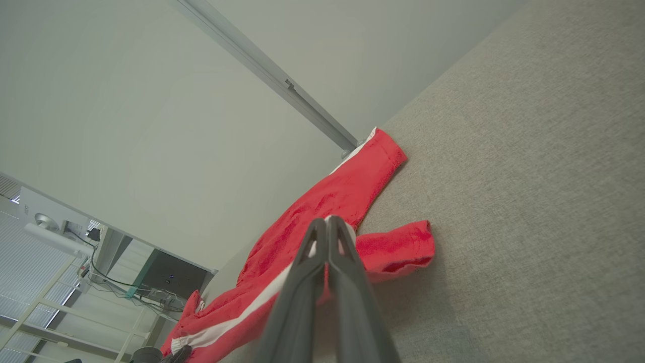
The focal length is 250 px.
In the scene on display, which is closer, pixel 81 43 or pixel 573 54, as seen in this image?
pixel 573 54

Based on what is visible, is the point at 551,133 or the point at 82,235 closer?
the point at 551,133

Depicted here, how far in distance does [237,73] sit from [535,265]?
28.82 inches

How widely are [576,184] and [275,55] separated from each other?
64.4cm

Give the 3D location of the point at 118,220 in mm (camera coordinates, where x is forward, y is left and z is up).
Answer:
(1055, 885, -81)

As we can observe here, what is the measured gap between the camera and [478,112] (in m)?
0.24

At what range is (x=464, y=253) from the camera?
0.18 m

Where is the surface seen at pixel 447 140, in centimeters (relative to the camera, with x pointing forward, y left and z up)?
(25.5, -13.0, 6.3)

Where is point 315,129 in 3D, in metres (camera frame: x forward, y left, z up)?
(0.757, 0.021, 0.219)

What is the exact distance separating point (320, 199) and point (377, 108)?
0.46 m

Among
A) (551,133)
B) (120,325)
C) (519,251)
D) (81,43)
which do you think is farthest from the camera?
(120,325)

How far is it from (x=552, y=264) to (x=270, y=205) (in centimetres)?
89.9

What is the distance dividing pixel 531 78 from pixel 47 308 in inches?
130.89

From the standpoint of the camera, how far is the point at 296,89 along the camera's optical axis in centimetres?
66.9

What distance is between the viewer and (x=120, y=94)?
0.70 m

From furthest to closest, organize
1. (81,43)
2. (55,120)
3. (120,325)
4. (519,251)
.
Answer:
1. (120,325)
2. (55,120)
3. (81,43)
4. (519,251)

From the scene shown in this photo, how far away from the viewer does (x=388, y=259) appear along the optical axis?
0.19 m

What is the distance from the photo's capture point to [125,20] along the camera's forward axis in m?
0.58

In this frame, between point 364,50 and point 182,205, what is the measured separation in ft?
2.82

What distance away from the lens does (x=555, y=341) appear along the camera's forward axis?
118 millimetres

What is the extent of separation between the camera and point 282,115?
2.397ft

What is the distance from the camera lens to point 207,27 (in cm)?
59.1

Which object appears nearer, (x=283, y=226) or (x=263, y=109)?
(x=283, y=226)
